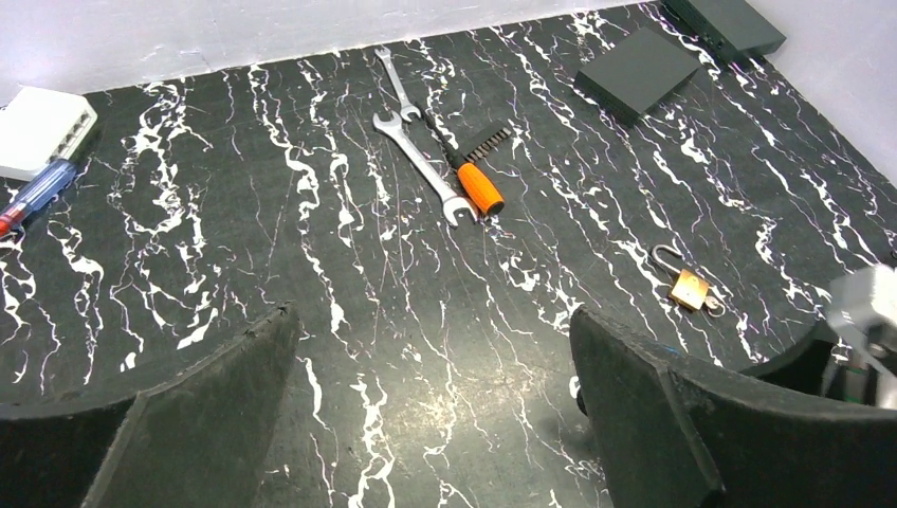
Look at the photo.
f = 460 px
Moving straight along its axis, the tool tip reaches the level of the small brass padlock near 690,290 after 19.1 centimetres.
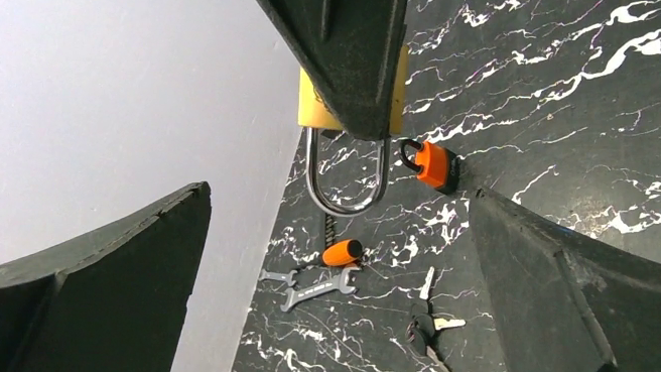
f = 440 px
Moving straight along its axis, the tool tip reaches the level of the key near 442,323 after 3.8 centimetres.
